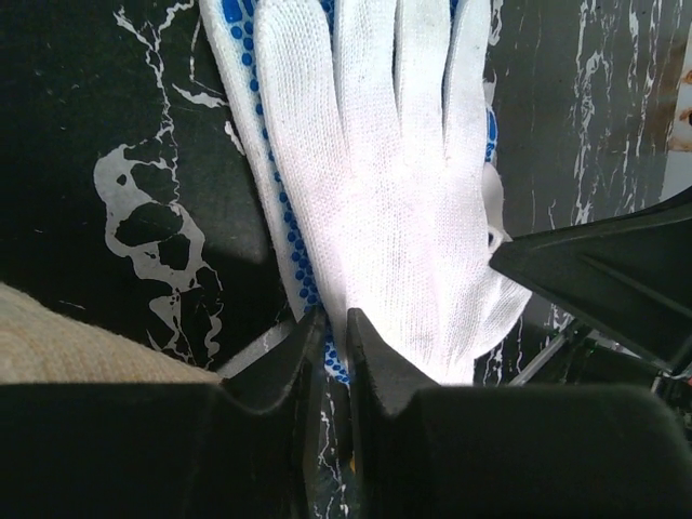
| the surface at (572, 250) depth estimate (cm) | 18.2 |
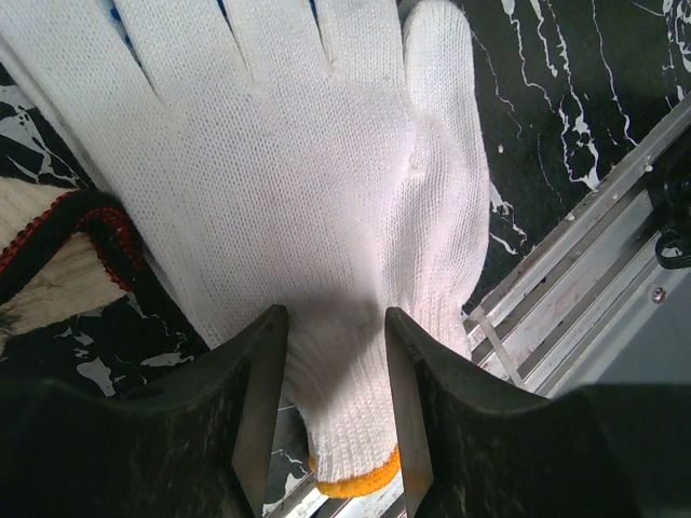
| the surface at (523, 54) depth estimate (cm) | 18.7 |
